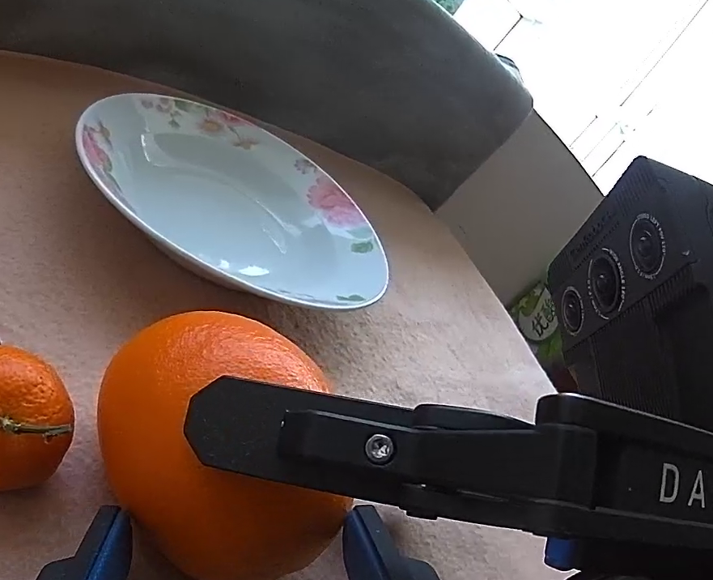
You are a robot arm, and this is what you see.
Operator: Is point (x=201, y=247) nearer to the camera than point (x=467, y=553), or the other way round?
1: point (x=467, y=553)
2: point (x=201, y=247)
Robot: 1
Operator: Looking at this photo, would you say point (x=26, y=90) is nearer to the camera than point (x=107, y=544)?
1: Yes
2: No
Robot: 2
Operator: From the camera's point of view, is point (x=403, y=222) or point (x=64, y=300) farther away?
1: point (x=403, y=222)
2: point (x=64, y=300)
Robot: 1
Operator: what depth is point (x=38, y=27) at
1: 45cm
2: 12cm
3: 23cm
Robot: 3
